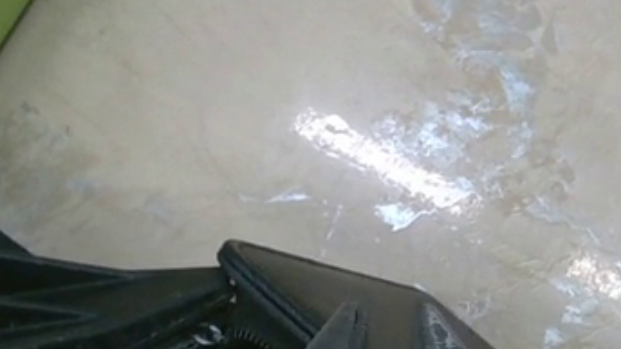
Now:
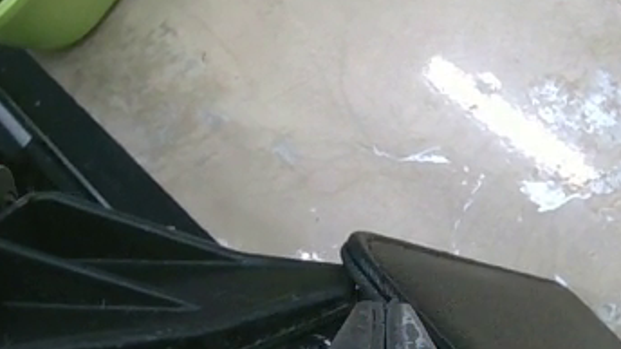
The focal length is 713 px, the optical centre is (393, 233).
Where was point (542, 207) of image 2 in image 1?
[395, 226]
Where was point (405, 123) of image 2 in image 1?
[265, 169]
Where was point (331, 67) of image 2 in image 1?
[191, 126]
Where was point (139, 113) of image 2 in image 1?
[9, 191]
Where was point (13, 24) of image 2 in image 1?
out of view
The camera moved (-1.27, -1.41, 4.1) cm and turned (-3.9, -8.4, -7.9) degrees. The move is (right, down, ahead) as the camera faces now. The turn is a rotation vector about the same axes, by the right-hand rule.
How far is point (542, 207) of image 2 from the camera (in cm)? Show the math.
Match in image 1: (395, 226)
Lens distortion: small
Corrected for the turn = (395, 226) rotated by (3.9, 8.4, 7.9) degrees = (505, 185)
Disparity in x = 505 - 542 = -37 px
Pixels from centre = 505 - 393 = 112 px
Depth = (focal length · move right - pixels from centre · move ahead) / disparity = (713 · (-1.27) - 112 · 4.1) / (-37) = (-905.51 - 459.2) / (-37) = -1364.71 / (-37) = 36.9 cm
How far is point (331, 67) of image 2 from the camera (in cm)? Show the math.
Match in image 1: (191, 126)
Lens distortion: small
Corrected for the turn = (191, 126) rotated by (3.9, 8.4, 7.9) degrees = (317, 60)
Disparity in x = 317 - 331 = -14 px
Pixels from centre = 317 - 393 = -76 px
Depth = (focal length · move right - pixels from centre · move ahead) / disparity = (713 · (-1.27) - (-76) · 4.1) / (-14) = (-905.51 - (-311.6)) / (-14) = -593.91 / (-14) = 42.4 cm
